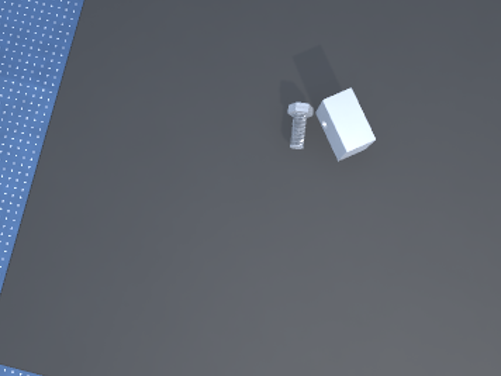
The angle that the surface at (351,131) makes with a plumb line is 90°.
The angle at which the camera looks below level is 80°.
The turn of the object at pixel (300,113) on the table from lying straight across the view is 84°.
